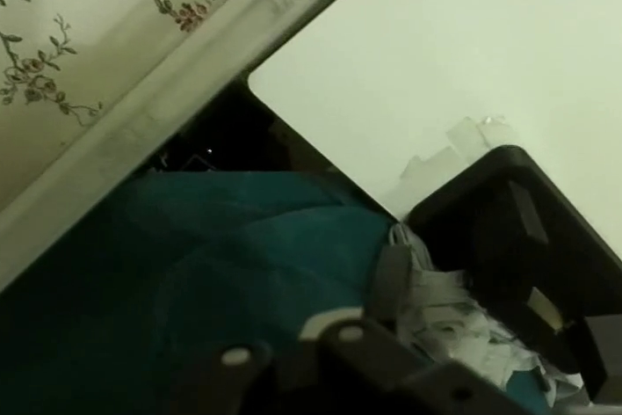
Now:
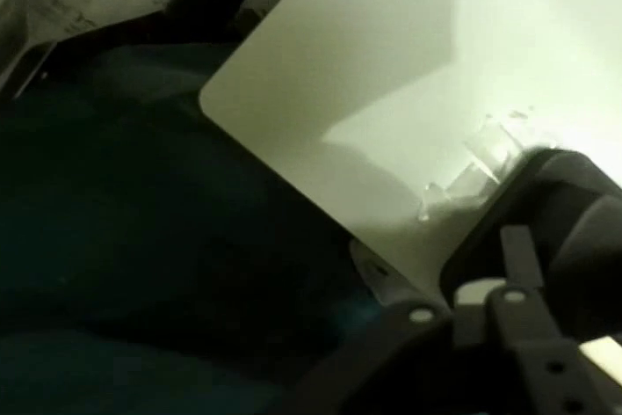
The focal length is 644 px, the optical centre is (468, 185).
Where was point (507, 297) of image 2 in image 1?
on the gripper
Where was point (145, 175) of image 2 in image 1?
[222, 326]
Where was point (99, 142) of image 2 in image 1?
[163, 286]
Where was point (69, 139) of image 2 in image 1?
[125, 282]
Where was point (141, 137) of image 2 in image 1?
[215, 280]
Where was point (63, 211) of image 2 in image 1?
[122, 373]
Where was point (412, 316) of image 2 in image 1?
on the gripper
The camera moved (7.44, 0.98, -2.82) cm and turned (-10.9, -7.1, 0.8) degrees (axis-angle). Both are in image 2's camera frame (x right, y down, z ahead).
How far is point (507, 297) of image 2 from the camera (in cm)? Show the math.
In image 1: it moves with the camera, so can't triangulate
Depth ≈ 12.6 cm
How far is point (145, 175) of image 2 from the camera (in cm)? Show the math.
In image 1: (222, 326)
Lens distortion: small
Without the rotation = (222, 326) rotated by (10.9, 7.1, -0.8) degrees = (315, 201)
Shift in x = 315 - 145 = 170 px
Pixels from centre = 315 - 468 = -153 px
Depth = (focal length · move right - pixels from centre · move ahead) / shift = (644 · 7.44 - (-153) · (-2.82)) / 170 = (4791.36 - 431.46) / 170 = 4359.9 / 170 = 25.6 cm
